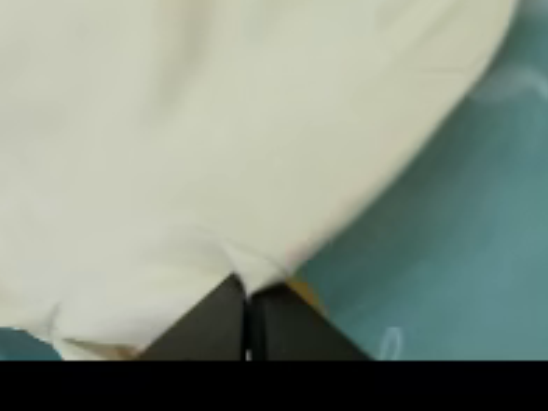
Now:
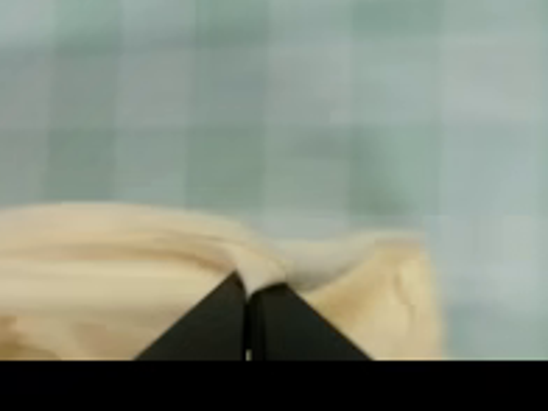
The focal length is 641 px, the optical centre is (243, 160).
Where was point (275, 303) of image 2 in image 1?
on the gripper
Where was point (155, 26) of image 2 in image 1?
out of view
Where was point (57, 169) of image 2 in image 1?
out of view
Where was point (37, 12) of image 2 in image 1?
out of view
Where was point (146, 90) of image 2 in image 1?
out of view
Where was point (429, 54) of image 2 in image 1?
out of view
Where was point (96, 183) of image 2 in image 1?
out of view
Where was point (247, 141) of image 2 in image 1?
out of view
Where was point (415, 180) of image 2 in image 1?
out of view
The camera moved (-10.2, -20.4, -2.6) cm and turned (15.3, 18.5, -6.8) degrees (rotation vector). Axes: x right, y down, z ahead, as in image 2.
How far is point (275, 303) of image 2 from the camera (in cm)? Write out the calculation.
Match in image 1: it moves with the camera, so can't triangulate
Depth: about 16.4 cm
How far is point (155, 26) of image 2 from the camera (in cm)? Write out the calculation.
Match in image 1: out of view, so can't triangulate
Depth: about 32.8 cm
